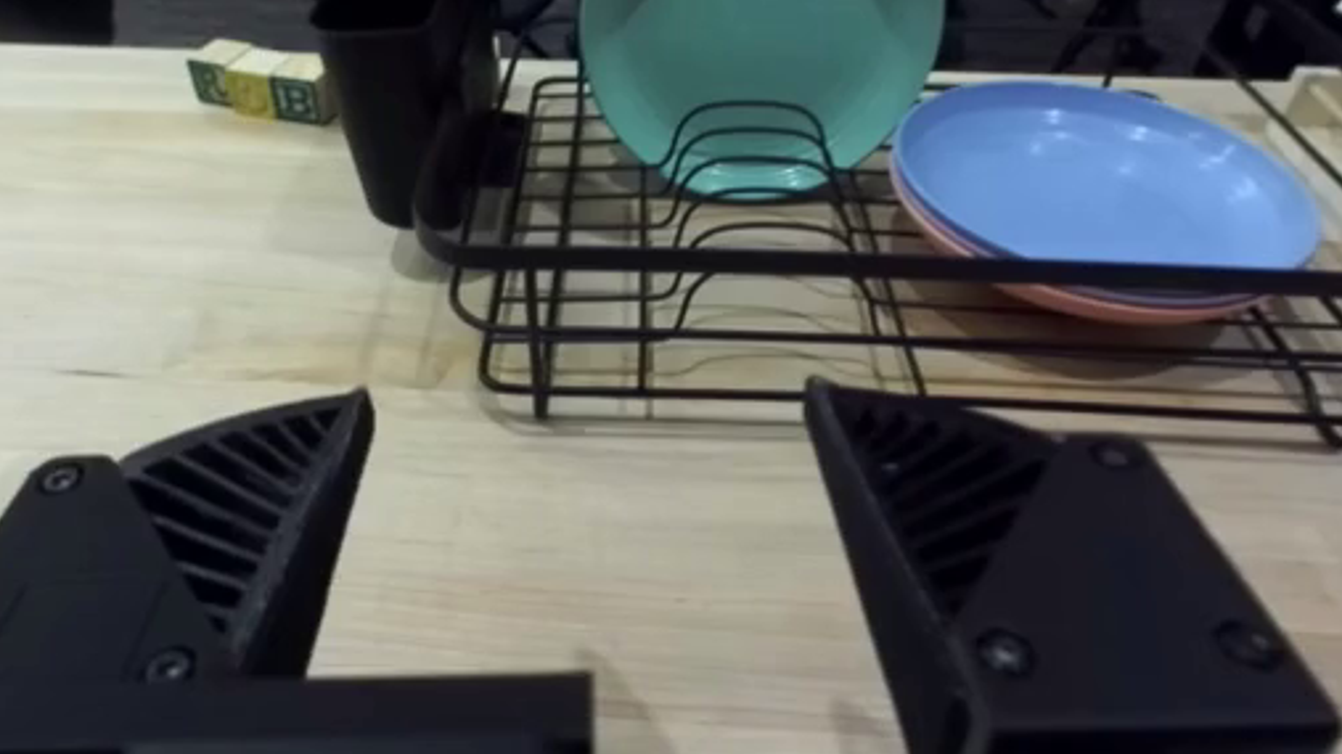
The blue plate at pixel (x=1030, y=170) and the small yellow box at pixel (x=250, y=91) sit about 0.435 metres from each other.
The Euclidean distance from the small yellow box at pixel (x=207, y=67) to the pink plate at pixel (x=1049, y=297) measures 0.478 metres.
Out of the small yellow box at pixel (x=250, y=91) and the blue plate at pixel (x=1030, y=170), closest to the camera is the blue plate.
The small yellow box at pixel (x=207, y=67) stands 0.029 metres high.
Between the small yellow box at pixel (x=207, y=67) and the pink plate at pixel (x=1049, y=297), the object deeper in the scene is the small yellow box.
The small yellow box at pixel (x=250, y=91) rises 0.031 metres from the tabletop.
